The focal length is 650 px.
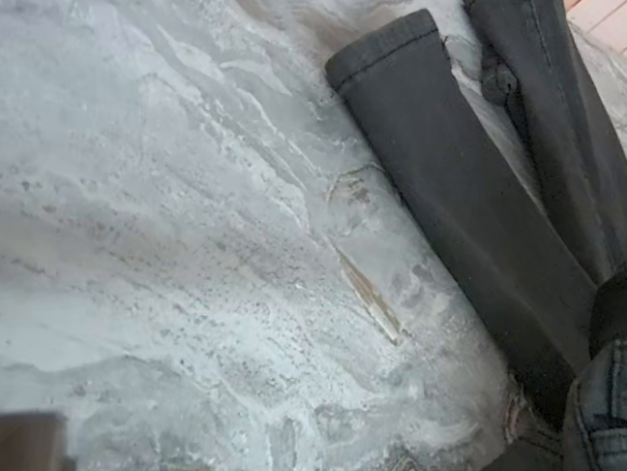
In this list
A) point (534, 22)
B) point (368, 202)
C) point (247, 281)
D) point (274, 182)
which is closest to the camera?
point (247, 281)

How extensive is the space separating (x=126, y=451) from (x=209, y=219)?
0.088 metres

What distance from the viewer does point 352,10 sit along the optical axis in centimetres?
38.2

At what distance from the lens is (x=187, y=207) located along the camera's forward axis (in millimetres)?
270

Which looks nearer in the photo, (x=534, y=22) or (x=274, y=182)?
(x=274, y=182)

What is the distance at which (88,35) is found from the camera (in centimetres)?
27.4

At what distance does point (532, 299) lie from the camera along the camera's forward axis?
360 mm

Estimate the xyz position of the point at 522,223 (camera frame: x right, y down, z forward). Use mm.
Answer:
(127, -7, 378)

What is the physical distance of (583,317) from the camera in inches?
14.94

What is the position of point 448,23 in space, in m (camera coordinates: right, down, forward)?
(0.094, -0.136, 0.437)

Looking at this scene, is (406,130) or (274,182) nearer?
(274,182)

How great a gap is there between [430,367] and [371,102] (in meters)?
0.129

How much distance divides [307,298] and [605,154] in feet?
0.964

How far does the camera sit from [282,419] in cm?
25.8

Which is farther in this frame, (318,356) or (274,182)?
(274,182)

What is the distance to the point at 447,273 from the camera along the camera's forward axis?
0.344 metres

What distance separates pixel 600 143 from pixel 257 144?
0.946ft

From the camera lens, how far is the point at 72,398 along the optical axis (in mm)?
221

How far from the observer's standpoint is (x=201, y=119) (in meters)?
0.290

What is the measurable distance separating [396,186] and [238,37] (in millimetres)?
103

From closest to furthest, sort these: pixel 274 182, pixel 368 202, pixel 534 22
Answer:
pixel 274 182 → pixel 368 202 → pixel 534 22

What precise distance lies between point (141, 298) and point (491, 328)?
187mm

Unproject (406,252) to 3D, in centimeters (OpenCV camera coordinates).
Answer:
(5.0, 0.8, 33.2)
